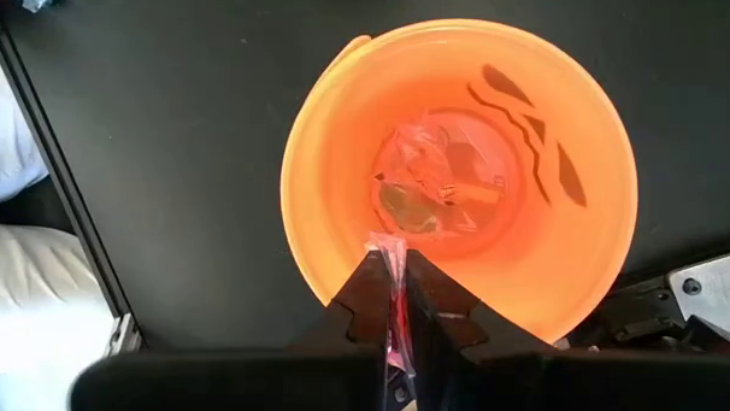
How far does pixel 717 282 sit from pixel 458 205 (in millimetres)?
157

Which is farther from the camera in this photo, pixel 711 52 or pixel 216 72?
pixel 216 72

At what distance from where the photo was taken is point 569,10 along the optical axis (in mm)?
251

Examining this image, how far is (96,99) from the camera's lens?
1.068 ft

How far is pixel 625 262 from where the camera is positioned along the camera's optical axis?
0.260 metres

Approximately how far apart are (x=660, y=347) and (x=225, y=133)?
0.303 metres

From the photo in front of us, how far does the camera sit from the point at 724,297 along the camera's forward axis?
235 millimetres

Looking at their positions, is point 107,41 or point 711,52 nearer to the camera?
point 711,52

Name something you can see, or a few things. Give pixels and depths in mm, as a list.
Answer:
- orange bowl (458,181): 268 mm
- reddish candy wrapper (394,265): 95 mm

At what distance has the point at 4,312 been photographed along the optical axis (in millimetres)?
563

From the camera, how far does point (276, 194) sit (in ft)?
0.995

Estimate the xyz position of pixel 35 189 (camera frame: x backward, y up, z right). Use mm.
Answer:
(-682, 28, -587)

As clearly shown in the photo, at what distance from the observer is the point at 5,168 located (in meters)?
0.598

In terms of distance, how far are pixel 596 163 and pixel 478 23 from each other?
75 millimetres

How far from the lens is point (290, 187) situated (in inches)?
6.92

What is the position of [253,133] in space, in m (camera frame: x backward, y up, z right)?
(-0.302, 0.056, -0.086)

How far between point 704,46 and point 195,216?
0.370 meters

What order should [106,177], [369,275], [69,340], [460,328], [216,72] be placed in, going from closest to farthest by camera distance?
[460,328] → [369,275] → [216,72] → [106,177] → [69,340]
